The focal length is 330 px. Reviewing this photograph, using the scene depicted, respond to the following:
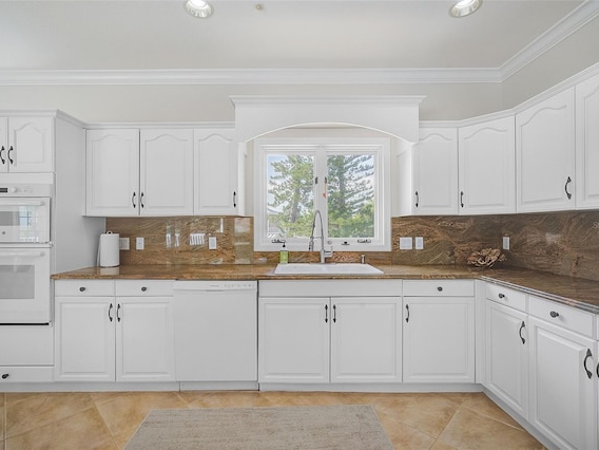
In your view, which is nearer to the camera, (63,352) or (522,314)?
(522,314)

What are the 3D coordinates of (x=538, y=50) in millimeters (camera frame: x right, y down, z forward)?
(1911, -1399, 2653)

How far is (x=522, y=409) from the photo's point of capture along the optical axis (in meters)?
2.02

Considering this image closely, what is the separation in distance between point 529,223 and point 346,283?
5.43 ft

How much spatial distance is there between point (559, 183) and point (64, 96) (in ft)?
13.7

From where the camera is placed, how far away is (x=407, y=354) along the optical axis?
95.9 inches

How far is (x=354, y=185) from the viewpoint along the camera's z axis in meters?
3.20

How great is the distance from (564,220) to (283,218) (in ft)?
7.33

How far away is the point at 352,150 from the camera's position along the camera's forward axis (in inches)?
125

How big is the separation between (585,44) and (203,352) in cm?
349

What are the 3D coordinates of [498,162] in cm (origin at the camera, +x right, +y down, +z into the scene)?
(155, -49, 258)

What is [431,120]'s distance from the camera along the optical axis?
2.93 meters

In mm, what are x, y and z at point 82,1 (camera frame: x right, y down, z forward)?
(-1446, -1486, 2142)

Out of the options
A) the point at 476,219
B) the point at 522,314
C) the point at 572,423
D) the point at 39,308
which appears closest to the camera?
the point at 572,423

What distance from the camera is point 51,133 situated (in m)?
2.44

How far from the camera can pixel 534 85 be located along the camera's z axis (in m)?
2.74

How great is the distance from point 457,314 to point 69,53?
150 inches

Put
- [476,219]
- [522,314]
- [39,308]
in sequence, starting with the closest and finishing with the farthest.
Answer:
[522,314]
[39,308]
[476,219]

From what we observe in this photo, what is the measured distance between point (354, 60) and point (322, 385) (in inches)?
107

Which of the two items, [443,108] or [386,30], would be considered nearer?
[386,30]

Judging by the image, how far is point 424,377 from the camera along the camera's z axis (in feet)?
8.02

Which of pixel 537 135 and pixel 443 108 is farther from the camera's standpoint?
pixel 443 108

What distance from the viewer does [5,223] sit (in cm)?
237
